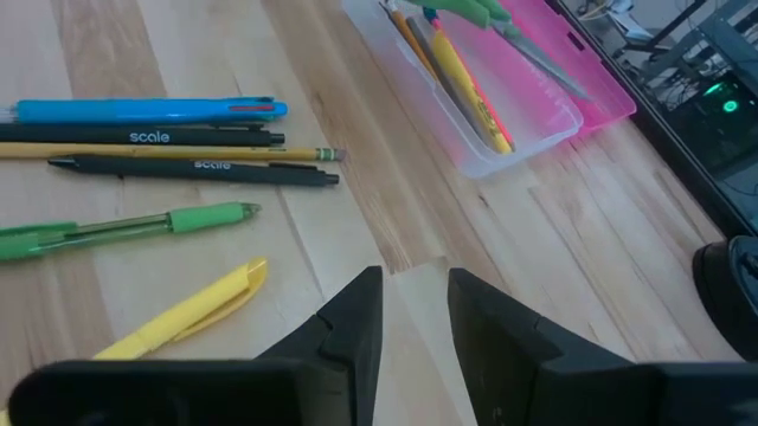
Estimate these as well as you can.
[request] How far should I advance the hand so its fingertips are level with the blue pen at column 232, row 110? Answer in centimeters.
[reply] Around 14.3 centimeters
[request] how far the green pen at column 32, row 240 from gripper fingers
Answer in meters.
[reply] Around 0.166 meters
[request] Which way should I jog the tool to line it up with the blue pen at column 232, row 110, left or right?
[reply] Left
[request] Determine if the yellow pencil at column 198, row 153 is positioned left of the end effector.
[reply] Yes
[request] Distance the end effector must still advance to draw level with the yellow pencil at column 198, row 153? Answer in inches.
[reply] Around 4.7 inches
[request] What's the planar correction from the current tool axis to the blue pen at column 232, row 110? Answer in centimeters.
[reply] Left by 10.0 centimeters and up by 3.5 centimeters
